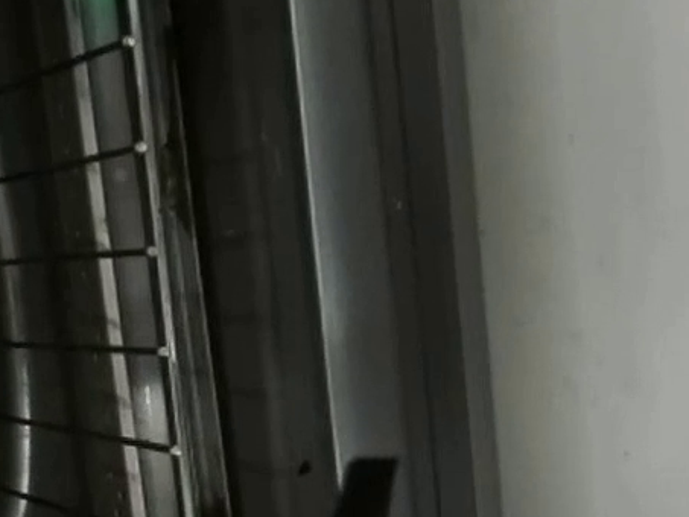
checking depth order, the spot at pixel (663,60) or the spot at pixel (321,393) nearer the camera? The spot at pixel (663,60).
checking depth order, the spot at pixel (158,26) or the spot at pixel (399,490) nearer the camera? The spot at pixel (399,490).
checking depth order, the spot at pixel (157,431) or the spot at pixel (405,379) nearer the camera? The spot at pixel (405,379).
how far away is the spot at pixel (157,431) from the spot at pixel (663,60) About 8.3 inches.
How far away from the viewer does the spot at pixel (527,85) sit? About 11.5 inches.
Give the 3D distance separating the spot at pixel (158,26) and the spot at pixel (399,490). About 6.7 inches.
